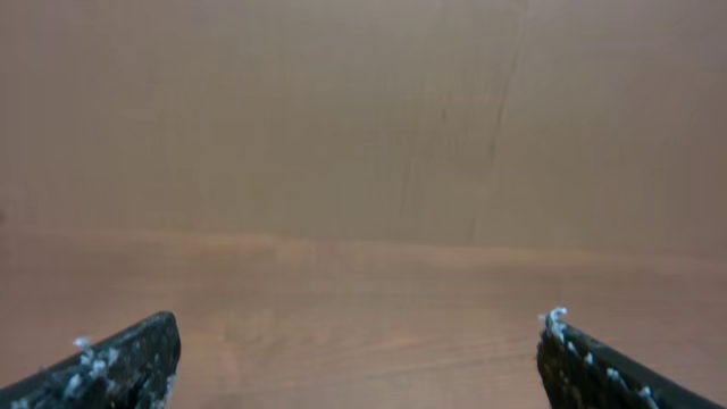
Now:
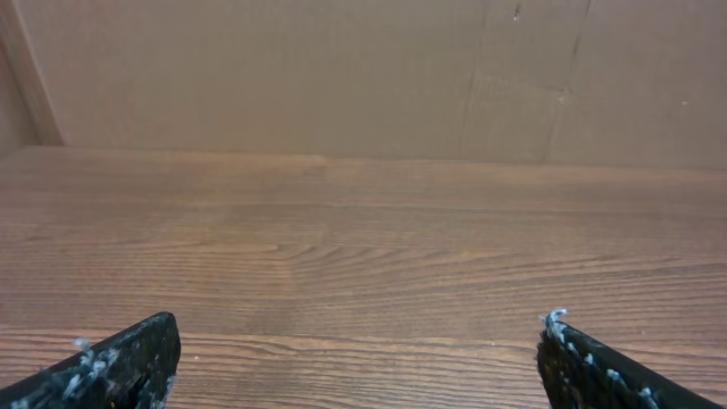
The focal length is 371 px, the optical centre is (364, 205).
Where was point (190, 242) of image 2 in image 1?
hidden
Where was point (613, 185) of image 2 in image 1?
[527, 266]
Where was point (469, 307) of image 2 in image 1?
[397, 394]
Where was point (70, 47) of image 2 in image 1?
[25, 127]
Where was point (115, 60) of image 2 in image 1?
[71, 141]
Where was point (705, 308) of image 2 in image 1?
hidden
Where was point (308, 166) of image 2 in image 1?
[258, 246]
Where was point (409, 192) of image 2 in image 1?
[351, 275]
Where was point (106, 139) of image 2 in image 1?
[51, 213]
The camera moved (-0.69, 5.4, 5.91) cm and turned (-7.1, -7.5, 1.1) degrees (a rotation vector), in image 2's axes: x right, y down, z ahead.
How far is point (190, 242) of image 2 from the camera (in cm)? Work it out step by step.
Match in image 1: hidden, so can't triangulate
Estimated depth ≈ 40.0 cm
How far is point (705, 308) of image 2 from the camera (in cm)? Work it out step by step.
Match in image 1: hidden, so can't triangulate
Estimated depth ≈ 34.0 cm
